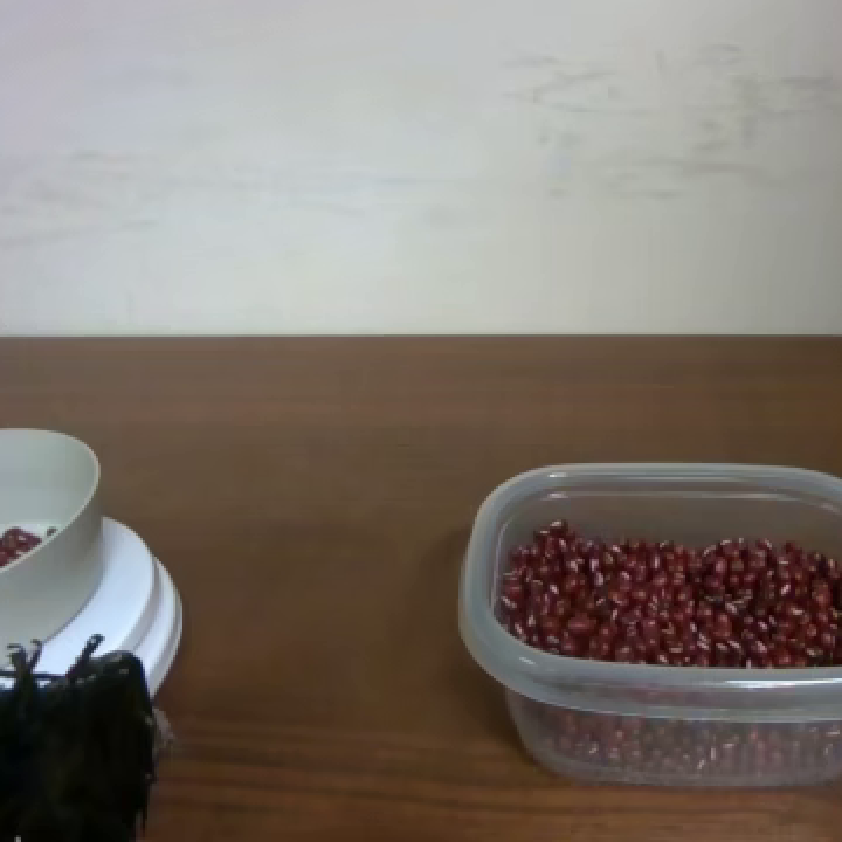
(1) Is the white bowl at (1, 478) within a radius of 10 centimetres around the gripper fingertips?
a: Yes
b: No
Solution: b
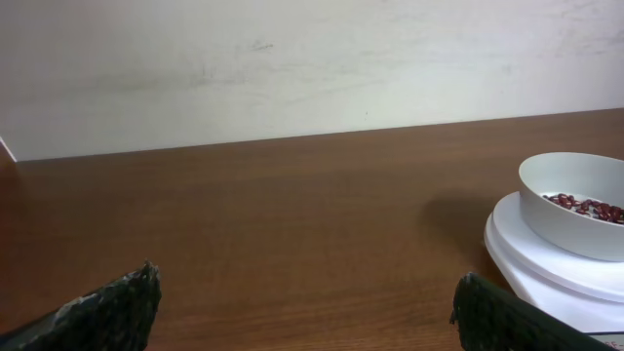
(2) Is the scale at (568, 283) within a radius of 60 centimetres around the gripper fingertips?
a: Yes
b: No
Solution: a
